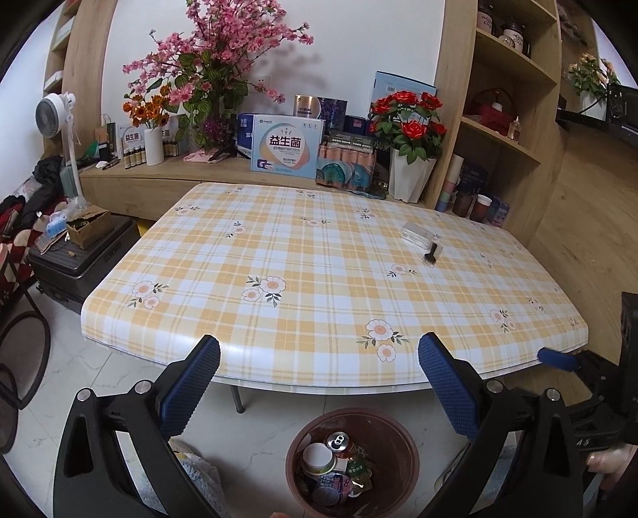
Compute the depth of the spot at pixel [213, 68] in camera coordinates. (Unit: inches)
28.9 inches
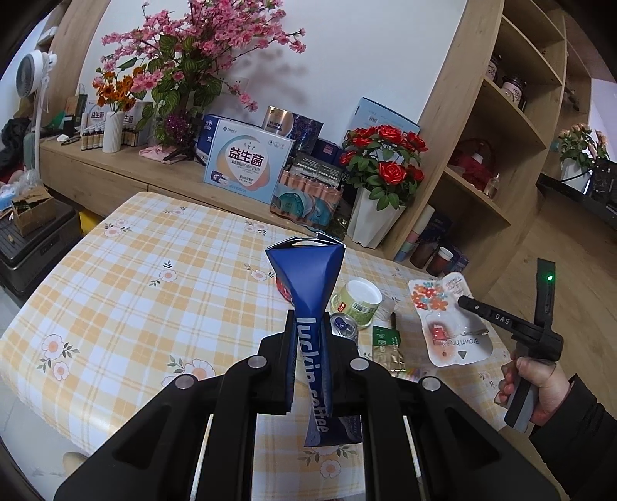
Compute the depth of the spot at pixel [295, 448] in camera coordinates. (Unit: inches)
8.1 inches
